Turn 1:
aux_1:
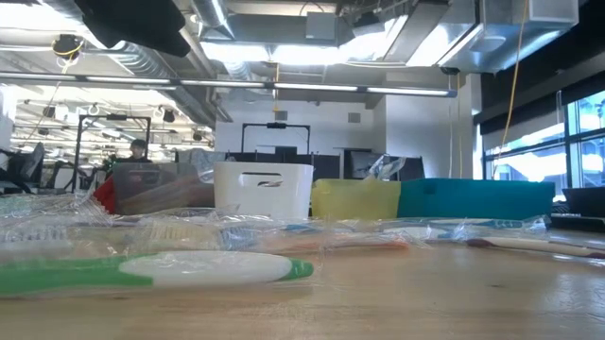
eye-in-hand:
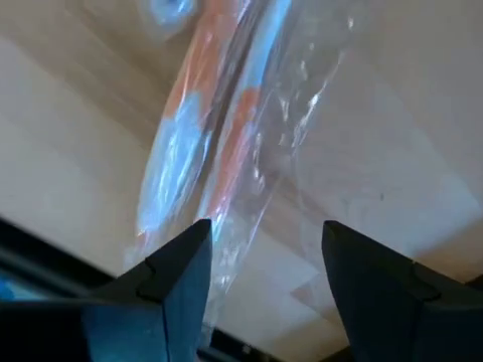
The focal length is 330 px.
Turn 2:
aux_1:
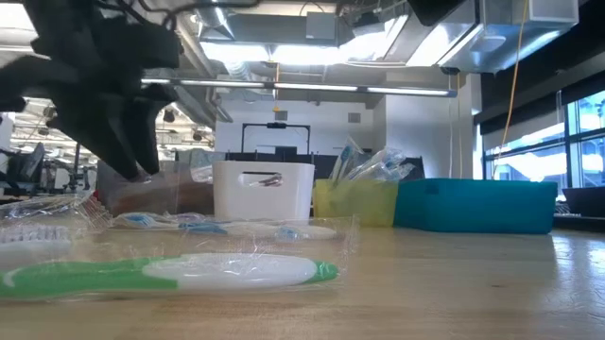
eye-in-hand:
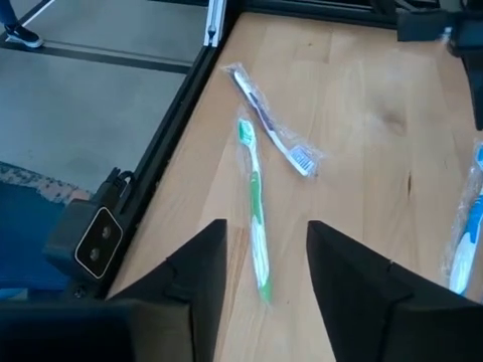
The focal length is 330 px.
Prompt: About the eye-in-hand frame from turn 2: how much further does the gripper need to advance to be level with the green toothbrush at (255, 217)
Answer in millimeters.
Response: 157

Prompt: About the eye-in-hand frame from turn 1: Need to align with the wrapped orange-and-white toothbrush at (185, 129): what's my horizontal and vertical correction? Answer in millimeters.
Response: left by 28; up by 34

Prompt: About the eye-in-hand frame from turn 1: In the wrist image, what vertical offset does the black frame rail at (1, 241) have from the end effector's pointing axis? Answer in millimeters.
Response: down by 16

